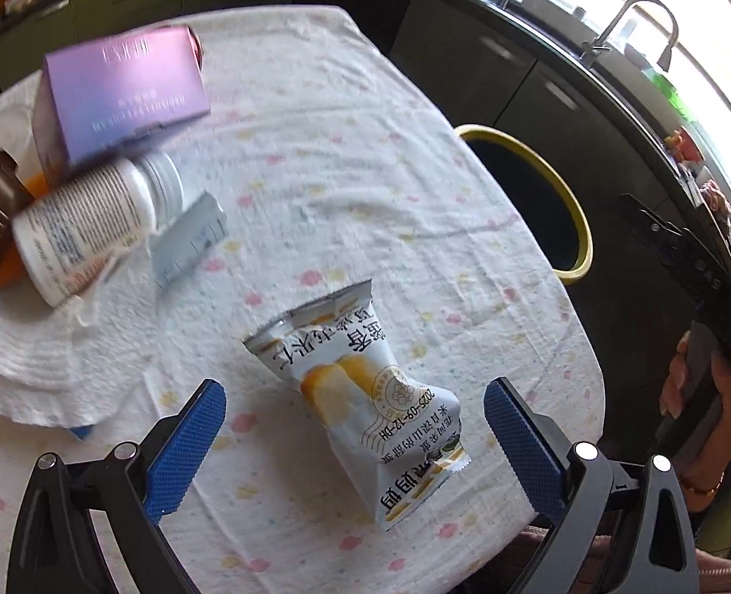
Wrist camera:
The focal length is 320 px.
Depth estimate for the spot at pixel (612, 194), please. The picture puts the spot at pixel (612, 194) at a depth of 52.2 centimeters.
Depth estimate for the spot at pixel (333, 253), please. The picture puts the spot at pixel (333, 253) at a depth of 16.6 centimeters.
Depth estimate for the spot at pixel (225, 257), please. The picture puts the spot at pixel (225, 257) at a depth of 14.8 centimeters.
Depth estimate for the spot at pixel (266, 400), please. The picture puts the spot at pixel (266, 400) at a depth of 12.6 centimeters.
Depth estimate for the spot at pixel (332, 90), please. The picture puts the spot at pixel (332, 90) at a depth of 23.5 centimeters.
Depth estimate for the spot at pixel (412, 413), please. The picture puts the spot at pixel (412, 413) at a depth of 11.0 centimeters.
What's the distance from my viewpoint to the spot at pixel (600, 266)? From the lens, the spot at pixel (600, 266) is about 62.9 centimeters away.
